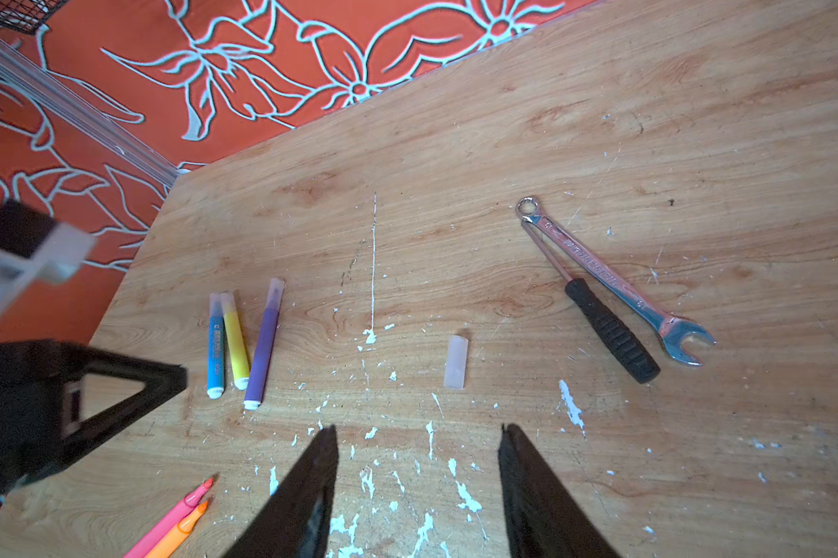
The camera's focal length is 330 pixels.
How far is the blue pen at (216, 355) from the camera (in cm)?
41.5
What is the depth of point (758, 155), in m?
0.24
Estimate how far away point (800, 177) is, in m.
0.22
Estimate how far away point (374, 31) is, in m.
0.47
